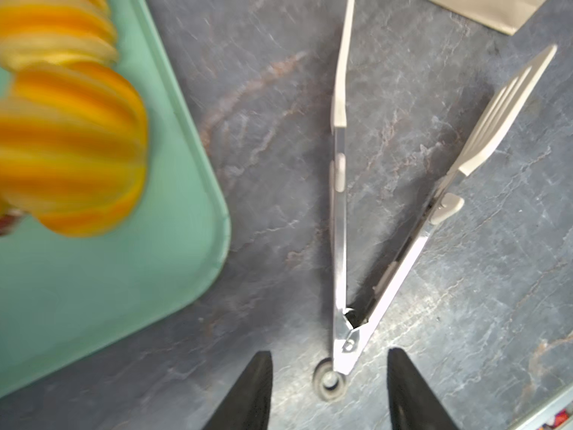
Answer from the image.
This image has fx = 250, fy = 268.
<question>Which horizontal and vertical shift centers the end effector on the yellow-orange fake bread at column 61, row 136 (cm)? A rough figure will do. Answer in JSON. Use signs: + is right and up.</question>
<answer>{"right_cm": -12, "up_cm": 7}</answer>
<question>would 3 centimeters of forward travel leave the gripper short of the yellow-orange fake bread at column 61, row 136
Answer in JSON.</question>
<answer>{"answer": true}</answer>
